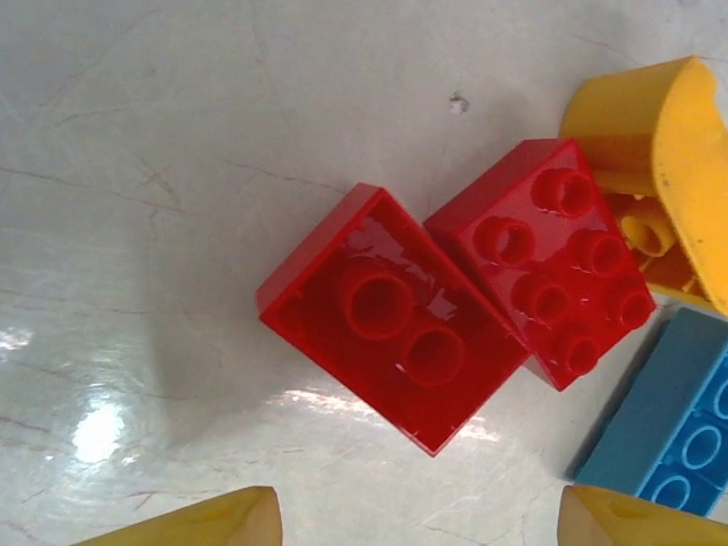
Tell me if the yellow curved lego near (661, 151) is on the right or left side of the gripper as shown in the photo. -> Right.
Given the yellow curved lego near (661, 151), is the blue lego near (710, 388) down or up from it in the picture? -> Down.
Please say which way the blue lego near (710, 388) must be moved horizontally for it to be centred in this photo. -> Left.
